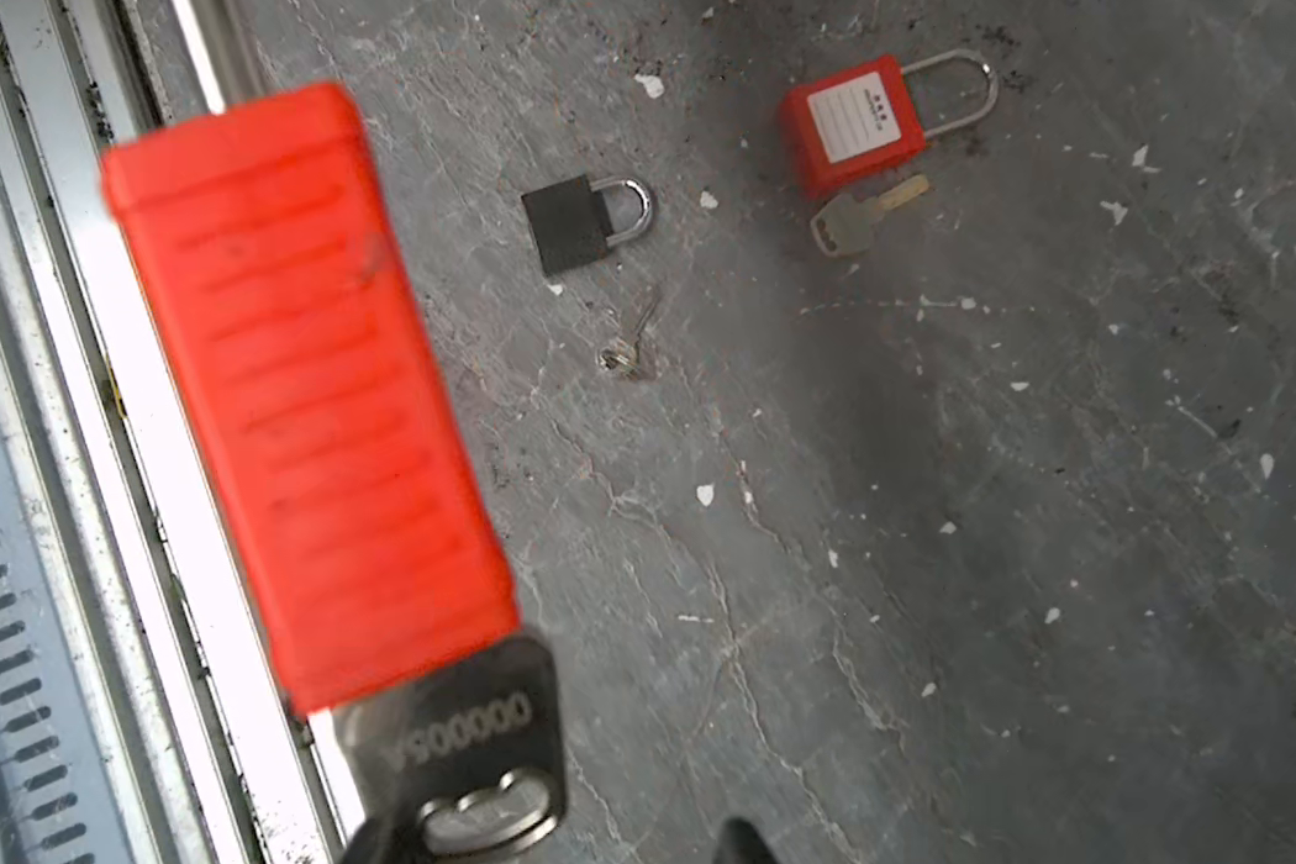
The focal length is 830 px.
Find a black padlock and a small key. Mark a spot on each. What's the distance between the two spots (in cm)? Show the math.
Black padlock: at (575, 228), depth ≈ 33.0 cm
Small key: at (847, 217), depth ≈ 34.1 cm
Gap in the image plane ≈ 11.2 cm
Depth gap = 34.1 - 33.0 = 1.1 cm
Total distance = √(gap in the image plane² + depth gap²) = √(11.2² + 1.1²) = 11.3 cm
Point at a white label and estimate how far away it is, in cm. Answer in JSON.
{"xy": [854, 120], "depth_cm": 32.7}
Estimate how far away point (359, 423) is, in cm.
6.8
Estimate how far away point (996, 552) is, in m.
0.330
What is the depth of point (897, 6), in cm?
35.3
